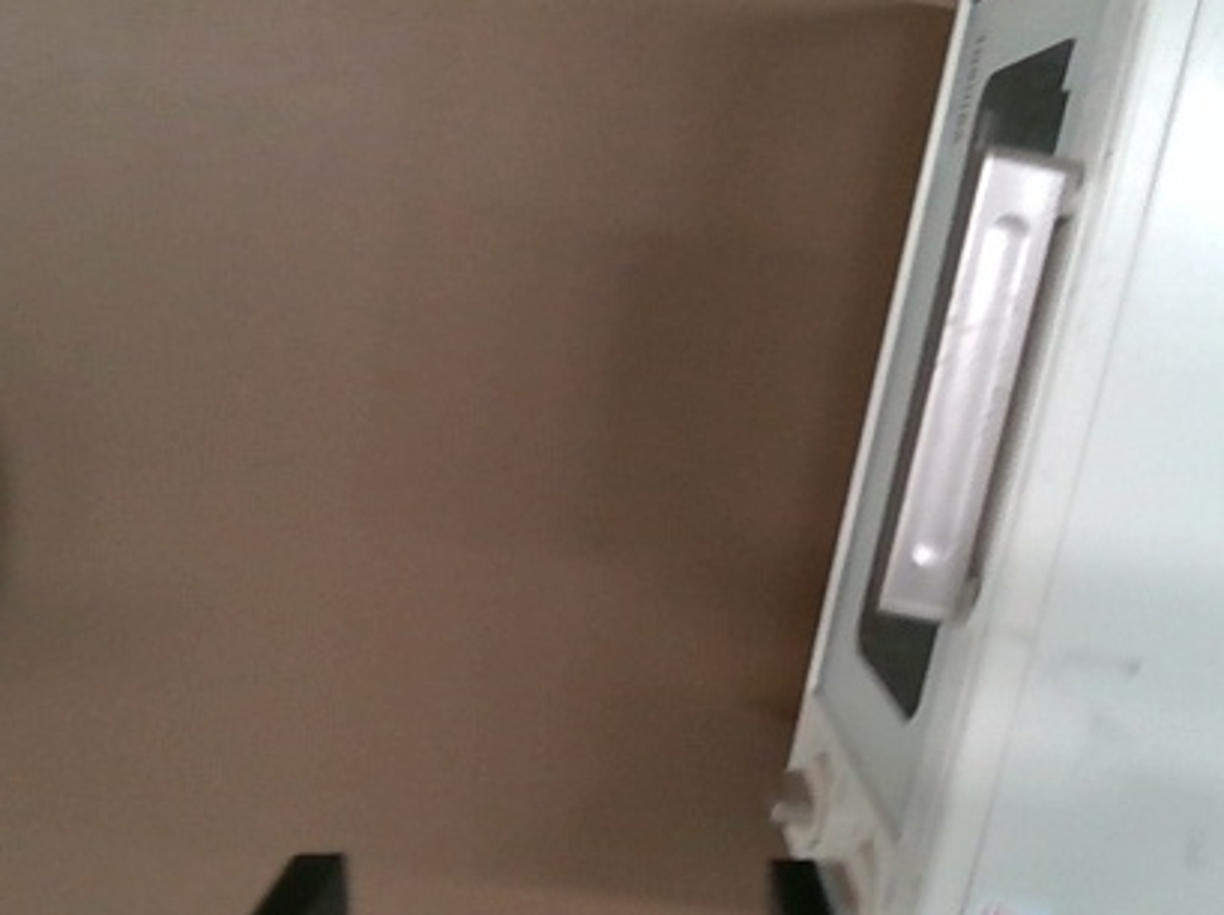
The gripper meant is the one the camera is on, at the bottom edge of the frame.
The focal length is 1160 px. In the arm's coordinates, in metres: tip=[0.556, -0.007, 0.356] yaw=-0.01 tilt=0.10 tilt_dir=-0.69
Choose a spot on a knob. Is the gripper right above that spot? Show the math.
Knob: pixel (800, 808)
Spot straight below the gripper: (563, 460)
Error right in the picture ≈ 0.087 m
Error up in the picture ≈ -0.126 m
Picture right, in the arm's axes = (cos(yaw), sin(yaw)) = (cos(-0.01), sin(-0.01)) = (1.000, -0.010)
Picture up, in the arm's axes = (-sin(yaw), cos(yaw)) = (0.010, 1.000)
Move = error right · picture right + error up · picture up = 0.087 · (1.000, -0.010) + (-0.126) · (0.010, 1.000) = (0.086, -0.127) m
Goal = tip + move = (0.556, -0.007) + (0.086, -0.127) = (0.642, -0.134) m
Distance to move = √(0.086² + (-0.127)²) = 0.153 m
Lined up (within 0.02 m)? 0.153 ≥ 0.02, so no
